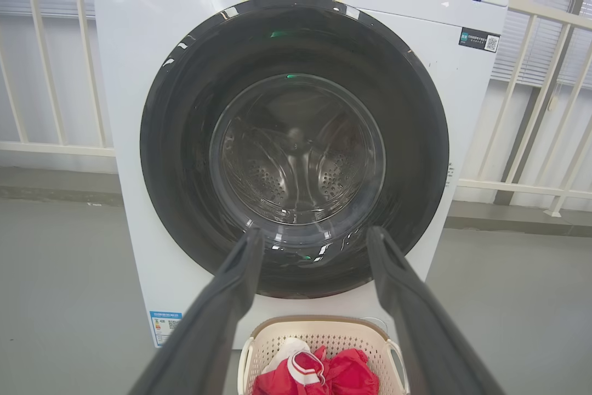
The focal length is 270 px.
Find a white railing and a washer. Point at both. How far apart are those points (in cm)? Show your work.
White railing: pixel (554, 17), depth: about 103.3 cm
Washer: pixel (294, 106), depth: about 43.3 cm
Difference across the image: about 117.9 cm
Depth difference = 103.3 - 43.3 = 60.0 cm
Distance = sqrt(difference across the image^2 + depth difference^2) = sqrt(117.9^2 + 60.0^2) = 132.3 cm
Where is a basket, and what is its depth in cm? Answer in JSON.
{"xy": [337, 332], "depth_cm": 56.4}
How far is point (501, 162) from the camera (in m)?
1.499
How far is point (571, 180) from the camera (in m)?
1.392
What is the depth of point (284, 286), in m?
0.494
